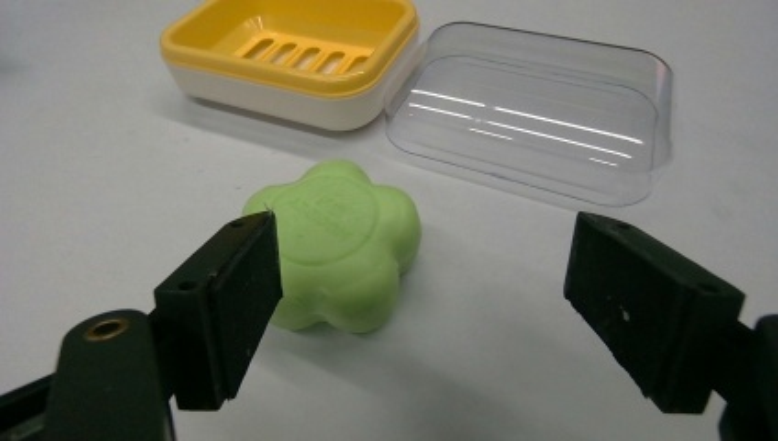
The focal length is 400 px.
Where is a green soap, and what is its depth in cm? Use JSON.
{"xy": [349, 225], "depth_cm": 13.1}
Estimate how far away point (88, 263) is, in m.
0.171
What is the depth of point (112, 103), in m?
0.242
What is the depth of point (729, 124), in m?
0.201
